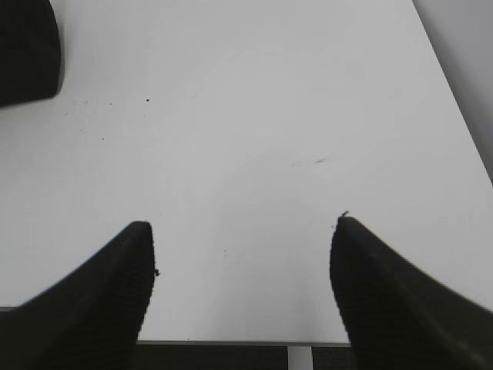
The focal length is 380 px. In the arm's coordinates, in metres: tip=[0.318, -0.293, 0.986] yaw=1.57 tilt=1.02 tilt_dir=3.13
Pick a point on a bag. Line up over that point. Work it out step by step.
Bag: pixel (27, 50)
Where the gripper would land: (237, 357)
Error right in the image ≈ -0.227 m
Error up in the image ≈ 0.295 m
Image right, in the arm's axes = (cos(yaw), sin(yaw)) = (cos(1.57), sin(1.57)) = (0.001, 1.000)
Image up, in the arm's axes = (-sin(yaw), cos(yaw)) = (-1.000, 0.001)
Move = error right · image right + error up · image up = -0.227 · (0.001, 1.000) + 0.295 · (-1.000, 0.001) = (-0.295, -0.227) m
New position = tip + move = (0.318, -0.293) + (-0.295, -0.227) = (0.023, -0.520) m
Distance to move = √((-0.295)² + (-0.227)²) = 0.372 m
Lined up before moving (within 0.02 m)? 0.372 ≥ 0.02, so no
